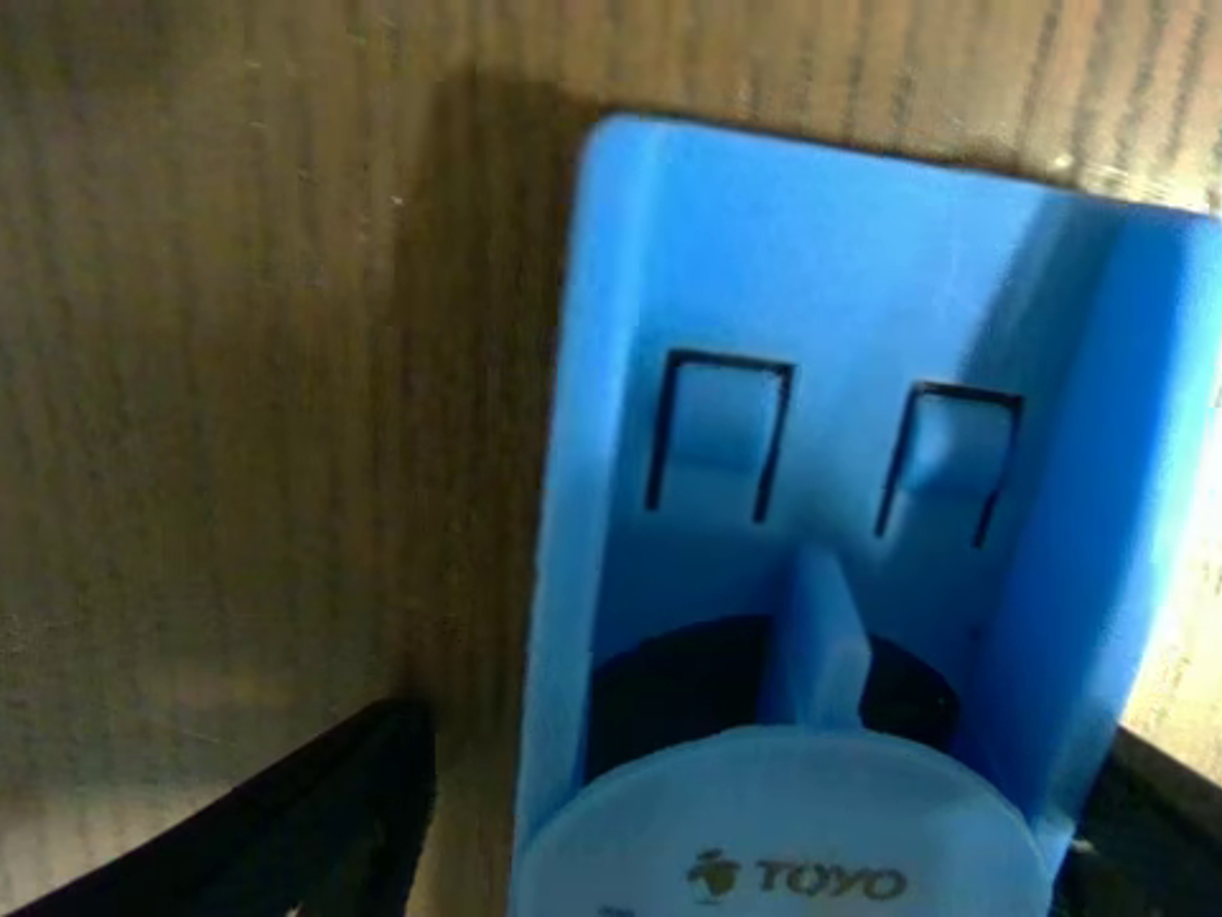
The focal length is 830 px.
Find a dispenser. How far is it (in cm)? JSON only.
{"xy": [874, 485], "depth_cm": 7.8}
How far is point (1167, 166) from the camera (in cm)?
7.8
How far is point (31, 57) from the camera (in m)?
0.069
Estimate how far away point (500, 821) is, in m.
0.102
